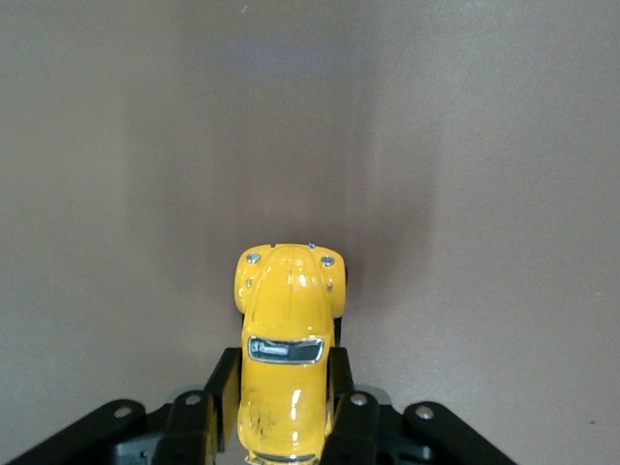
How far away from the viewer does the yellow beetle car sit? Answer in centimetres. Digits only.
13.6
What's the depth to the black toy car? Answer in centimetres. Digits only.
Black toy car not found
